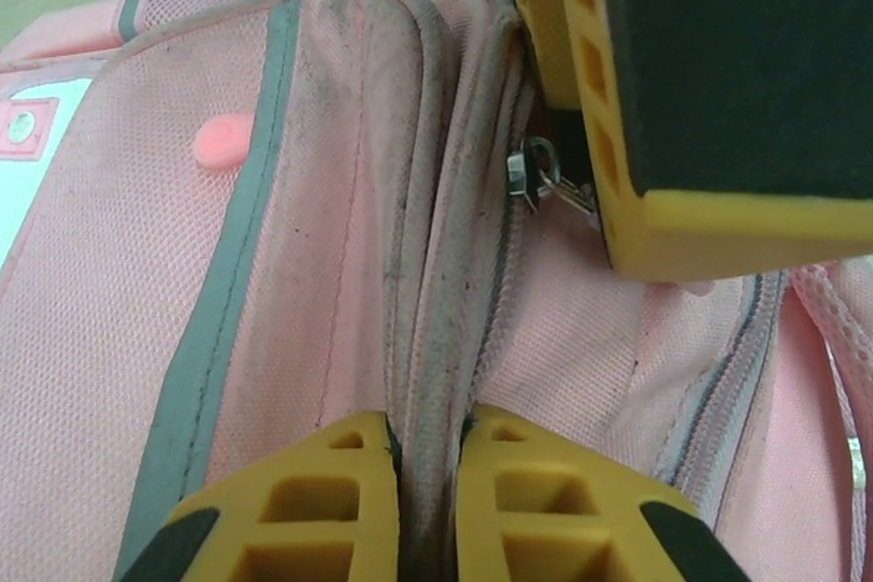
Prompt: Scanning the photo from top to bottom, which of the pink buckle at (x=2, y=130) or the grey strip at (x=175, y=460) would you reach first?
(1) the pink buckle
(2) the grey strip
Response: 1

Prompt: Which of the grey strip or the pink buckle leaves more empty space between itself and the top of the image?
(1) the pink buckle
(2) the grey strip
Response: 2

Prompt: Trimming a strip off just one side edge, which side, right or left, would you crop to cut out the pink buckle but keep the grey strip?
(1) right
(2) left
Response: 2

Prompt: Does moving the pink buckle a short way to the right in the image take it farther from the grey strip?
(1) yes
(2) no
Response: 2

